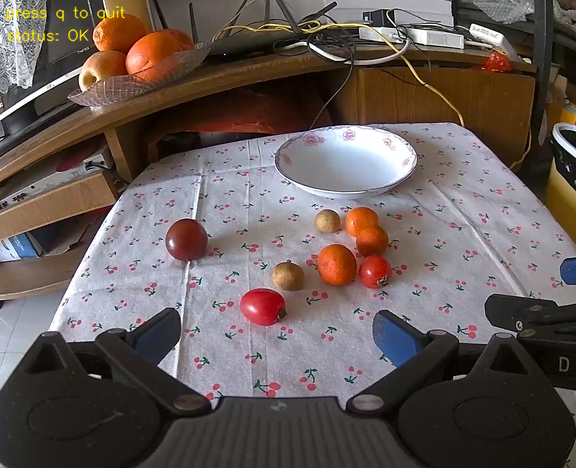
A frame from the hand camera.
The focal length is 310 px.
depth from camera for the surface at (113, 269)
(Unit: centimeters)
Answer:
29.4 centimeters, roughly.
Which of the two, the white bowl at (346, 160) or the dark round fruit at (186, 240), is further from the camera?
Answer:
The white bowl lies farther out.
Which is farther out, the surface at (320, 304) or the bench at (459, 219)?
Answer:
My answer is the bench at (459, 219).
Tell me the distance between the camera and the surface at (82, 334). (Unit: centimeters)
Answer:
Somewhere near 22.8 centimeters.
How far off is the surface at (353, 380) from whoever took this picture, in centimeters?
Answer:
Its depth is about 19.0 centimeters.
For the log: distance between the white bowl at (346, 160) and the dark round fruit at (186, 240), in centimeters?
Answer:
Just about 24.4 centimeters.
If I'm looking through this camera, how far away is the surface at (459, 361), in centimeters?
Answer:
About 7.8 centimeters.
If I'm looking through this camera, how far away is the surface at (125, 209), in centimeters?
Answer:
Depth: 38.2 centimeters.
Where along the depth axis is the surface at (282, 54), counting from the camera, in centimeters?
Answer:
42.5 centimeters from the camera.
